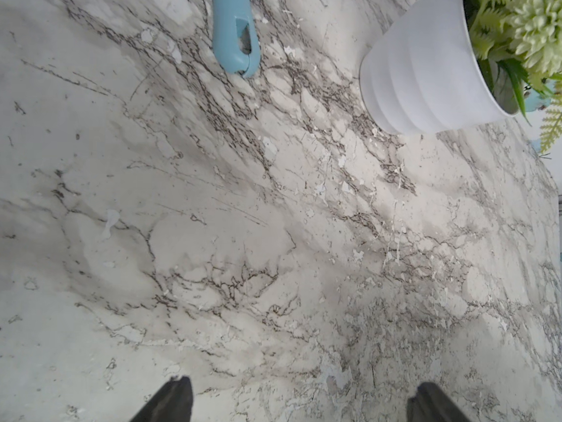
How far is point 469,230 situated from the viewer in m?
0.45

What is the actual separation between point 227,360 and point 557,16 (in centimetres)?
29.1

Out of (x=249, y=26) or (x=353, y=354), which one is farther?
(x=353, y=354)

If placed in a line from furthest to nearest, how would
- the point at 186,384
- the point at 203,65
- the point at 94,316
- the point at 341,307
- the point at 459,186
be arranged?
the point at 459,186
the point at 341,307
the point at 203,65
the point at 94,316
the point at 186,384

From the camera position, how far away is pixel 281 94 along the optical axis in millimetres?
277

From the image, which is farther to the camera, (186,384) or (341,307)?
(341,307)

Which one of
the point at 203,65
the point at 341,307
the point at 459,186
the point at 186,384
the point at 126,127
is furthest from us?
the point at 459,186

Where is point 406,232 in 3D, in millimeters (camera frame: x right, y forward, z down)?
(139, 358, 22)

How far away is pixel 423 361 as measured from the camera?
345 mm

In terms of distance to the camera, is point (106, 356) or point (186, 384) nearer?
point (186, 384)

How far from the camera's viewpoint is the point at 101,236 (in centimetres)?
18.7

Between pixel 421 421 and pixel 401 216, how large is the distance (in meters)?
0.30

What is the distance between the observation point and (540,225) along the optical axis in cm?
65.0

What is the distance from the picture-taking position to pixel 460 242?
430 millimetres

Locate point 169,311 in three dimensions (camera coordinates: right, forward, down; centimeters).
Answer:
(-6.6, 20.3, 5.6)

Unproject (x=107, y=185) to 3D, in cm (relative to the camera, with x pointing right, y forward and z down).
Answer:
(-9.7, 19.2, -1.3)

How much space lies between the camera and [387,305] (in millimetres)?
322

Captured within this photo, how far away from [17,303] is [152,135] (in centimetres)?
10.6

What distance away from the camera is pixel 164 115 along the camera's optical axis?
0.21m

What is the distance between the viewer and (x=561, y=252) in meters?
0.76

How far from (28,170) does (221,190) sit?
10.5 cm

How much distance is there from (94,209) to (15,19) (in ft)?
0.32

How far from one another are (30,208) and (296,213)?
0.17 m
